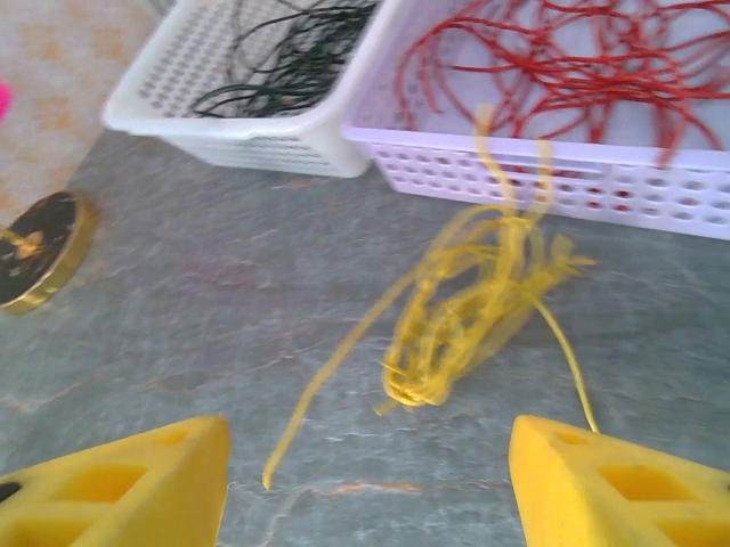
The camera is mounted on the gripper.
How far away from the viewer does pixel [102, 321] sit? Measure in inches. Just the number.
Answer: 16.8
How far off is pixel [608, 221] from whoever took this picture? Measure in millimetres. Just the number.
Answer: 273
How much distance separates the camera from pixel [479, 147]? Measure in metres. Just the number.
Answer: 0.241
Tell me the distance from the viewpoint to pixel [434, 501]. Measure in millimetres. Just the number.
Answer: 246
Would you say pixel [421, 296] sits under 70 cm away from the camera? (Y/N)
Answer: Y
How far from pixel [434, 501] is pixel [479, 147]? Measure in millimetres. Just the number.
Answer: 197
